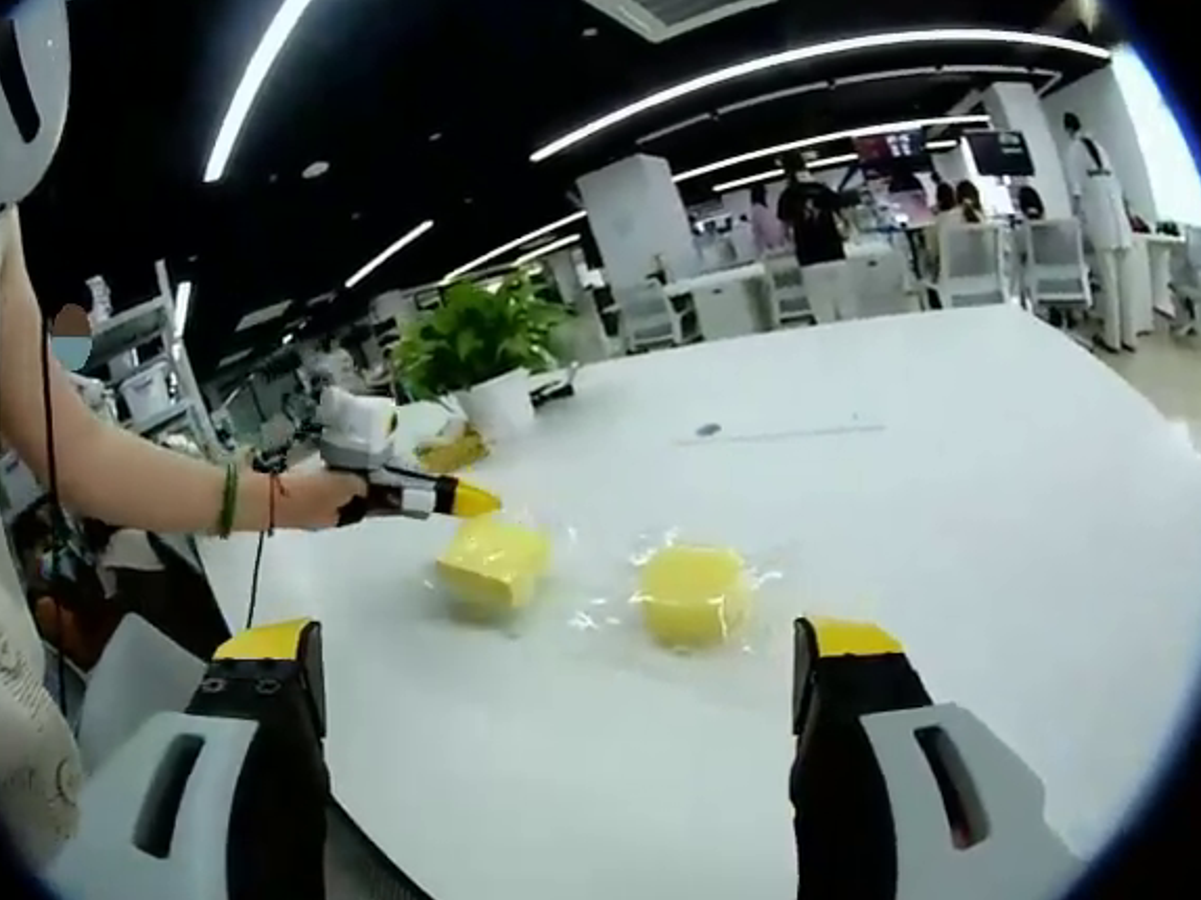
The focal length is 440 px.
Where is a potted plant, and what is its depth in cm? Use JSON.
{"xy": [473, 350], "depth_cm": 77.7}
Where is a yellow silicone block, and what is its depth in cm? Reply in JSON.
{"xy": [691, 587], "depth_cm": 27.5}
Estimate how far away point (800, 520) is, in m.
0.34
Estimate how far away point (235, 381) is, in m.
4.48
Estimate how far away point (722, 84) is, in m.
3.39
